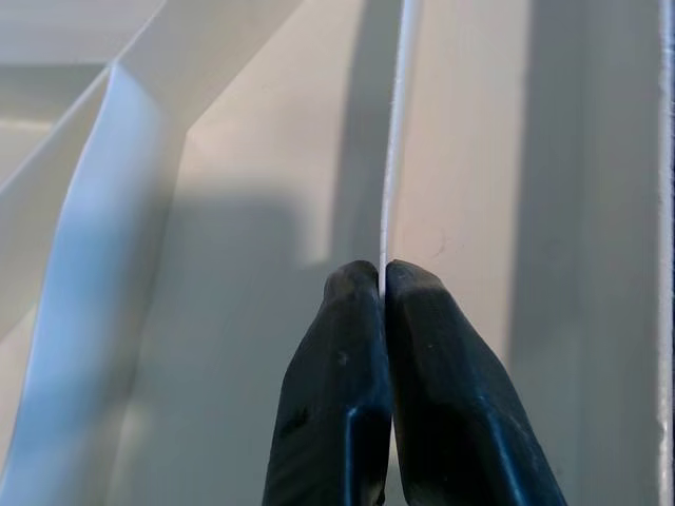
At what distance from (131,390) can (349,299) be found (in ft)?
0.330

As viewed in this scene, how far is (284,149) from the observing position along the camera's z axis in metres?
0.150

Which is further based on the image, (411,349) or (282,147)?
(282,147)

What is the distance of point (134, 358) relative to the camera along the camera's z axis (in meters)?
0.138

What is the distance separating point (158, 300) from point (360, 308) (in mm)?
99

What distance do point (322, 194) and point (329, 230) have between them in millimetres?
13

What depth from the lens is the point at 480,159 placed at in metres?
0.130

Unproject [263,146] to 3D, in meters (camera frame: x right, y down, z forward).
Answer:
(-0.028, -0.037, 0.152)

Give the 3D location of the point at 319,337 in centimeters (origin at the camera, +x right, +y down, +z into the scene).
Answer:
(-0.4, 1.4, 6.9)

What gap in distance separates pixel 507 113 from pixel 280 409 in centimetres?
11.2

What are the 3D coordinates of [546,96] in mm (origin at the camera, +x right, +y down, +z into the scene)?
(63, -48, 132)

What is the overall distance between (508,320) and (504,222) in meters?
0.028

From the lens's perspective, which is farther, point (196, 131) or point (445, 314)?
point (196, 131)

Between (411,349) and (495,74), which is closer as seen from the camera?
(411,349)

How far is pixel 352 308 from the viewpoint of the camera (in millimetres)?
70

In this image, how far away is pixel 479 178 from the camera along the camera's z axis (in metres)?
0.128

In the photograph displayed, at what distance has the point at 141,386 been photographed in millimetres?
135

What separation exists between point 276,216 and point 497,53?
0.293 feet

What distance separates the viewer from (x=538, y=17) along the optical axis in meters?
0.140

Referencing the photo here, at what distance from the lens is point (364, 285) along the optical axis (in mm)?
76

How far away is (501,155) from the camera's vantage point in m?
0.129
